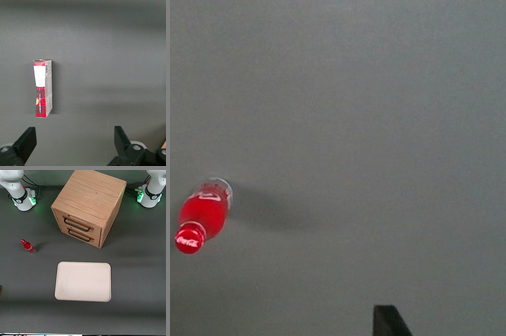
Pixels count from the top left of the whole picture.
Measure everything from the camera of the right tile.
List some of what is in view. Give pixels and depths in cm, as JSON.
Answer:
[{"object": "red bottle", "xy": [202, 217], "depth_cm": 46.0}]

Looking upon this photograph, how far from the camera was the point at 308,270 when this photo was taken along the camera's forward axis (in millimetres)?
626

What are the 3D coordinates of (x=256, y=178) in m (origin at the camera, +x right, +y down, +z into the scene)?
(-0.114, 0.014, 0.590)

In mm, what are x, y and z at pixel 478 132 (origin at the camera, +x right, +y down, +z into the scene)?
(192, -50, 635)

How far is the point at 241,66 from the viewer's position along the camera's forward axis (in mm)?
561

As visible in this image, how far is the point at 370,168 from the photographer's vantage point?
0.616m

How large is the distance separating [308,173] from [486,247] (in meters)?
0.284

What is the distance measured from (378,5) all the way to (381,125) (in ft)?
0.518

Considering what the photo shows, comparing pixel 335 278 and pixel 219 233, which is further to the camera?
pixel 335 278

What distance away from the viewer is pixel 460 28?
604mm

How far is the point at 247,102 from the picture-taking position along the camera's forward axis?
570mm

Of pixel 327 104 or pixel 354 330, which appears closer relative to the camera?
pixel 327 104

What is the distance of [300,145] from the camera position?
593 mm

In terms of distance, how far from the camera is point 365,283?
64.5 centimetres

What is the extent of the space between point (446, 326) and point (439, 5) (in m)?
0.464

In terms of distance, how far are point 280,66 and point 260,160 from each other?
0.130m

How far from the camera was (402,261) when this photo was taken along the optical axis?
64.9cm

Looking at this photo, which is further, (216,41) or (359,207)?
(359,207)
